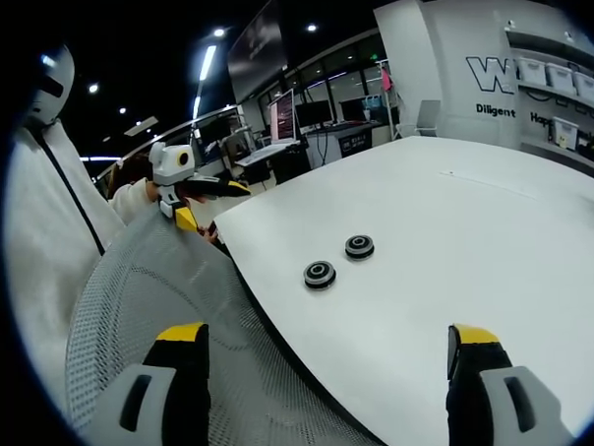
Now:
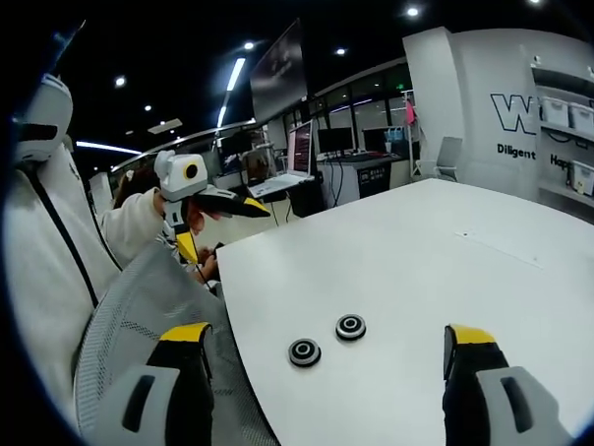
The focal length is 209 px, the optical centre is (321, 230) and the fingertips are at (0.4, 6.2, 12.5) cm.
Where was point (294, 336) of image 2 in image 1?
[306, 262]
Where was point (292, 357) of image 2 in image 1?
[307, 279]
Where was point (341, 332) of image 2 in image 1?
[351, 250]
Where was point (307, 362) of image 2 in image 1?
[323, 282]
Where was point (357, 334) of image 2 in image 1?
[366, 250]
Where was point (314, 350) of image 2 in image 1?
[328, 269]
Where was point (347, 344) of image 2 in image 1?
[357, 261]
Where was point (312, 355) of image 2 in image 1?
[327, 275]
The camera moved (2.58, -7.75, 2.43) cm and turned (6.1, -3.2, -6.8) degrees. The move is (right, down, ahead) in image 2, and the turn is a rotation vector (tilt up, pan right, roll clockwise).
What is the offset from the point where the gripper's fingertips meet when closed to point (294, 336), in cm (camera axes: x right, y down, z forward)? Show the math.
Match in image 1: (306, 262)
Lens distortion: too large to triangulate
Estimated depth ~ 29.2 cm
Right of the camera ~ -4.3 cm
Down from the camera ~ 16.4 cm
From the fingertips = (right, down, depth) - fingertips = (-4.3, 16.4, 29.2) - (0.4, 6.2, 12.5) = (-4.7, 10.2, 16.7) cm
Between the fingers? no
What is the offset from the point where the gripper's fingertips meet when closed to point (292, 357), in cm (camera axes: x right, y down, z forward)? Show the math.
Match in image 1: (307, 279)
Lens distortion: too large to triangulate
Estimated depth ~ 24.0 cm
Right of the camera ~ -3.9 cm
Down from the camera ~ 17.1 cm
From the fingertips = (right, down, depth) - fingertips = (-3.9, 17.1, 24.0) - (0.4, 6.2, 12.5) = (-4.3, 10.9, 11.5) cm
Between the fingers? no
